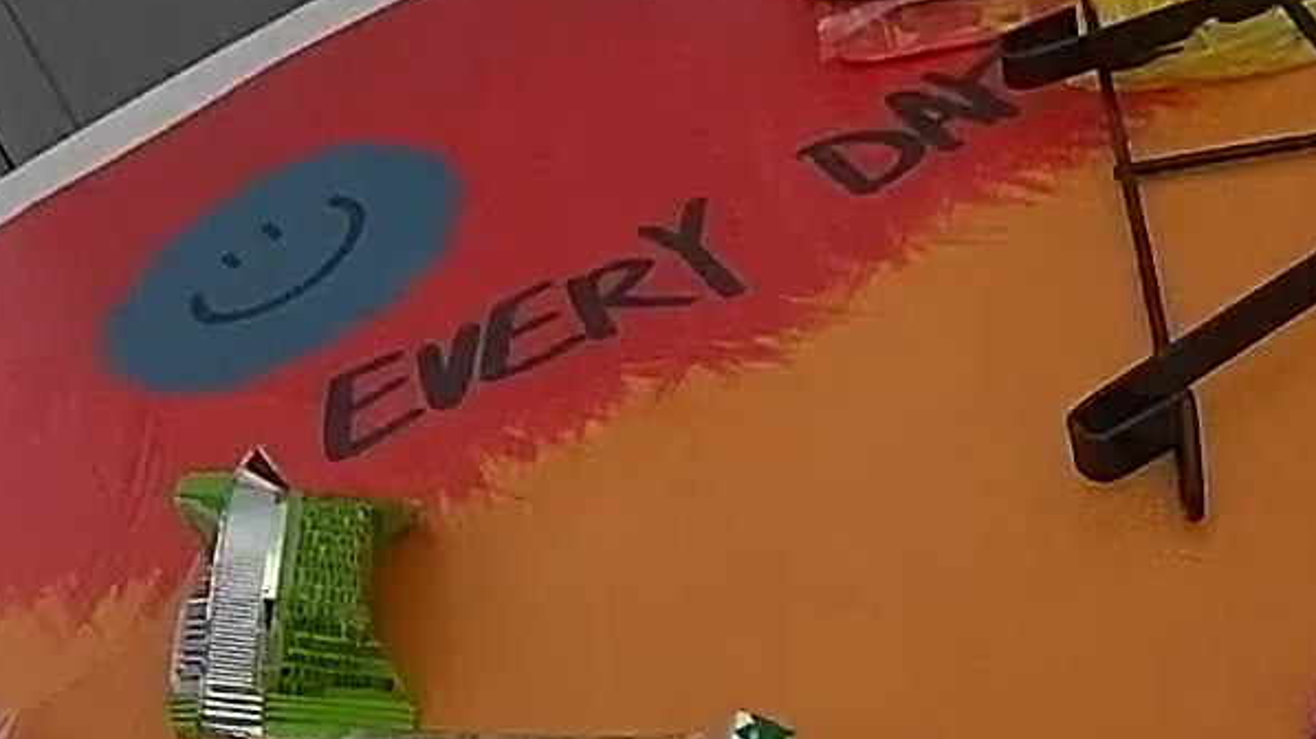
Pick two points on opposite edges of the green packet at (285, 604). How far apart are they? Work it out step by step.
Actual size ≈ 3.4 cm
Edge pixels: (179, 604), (375, 604)
Size in the image = 375 - 179 = 196 px
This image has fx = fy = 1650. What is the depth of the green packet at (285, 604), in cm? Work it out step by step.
Distance from the camera = focal length × actual size / size in the image = 1650 × 3.4 / 196 = 28.6 cm
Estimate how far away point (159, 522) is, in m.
0.343
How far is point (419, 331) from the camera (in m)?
0.358
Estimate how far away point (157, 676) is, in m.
0.308
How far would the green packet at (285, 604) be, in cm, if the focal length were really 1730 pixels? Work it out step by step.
Distance from the camera = focal length × actual size / size in the image = 1730 × 3.4 / 196 = 30.0 cm
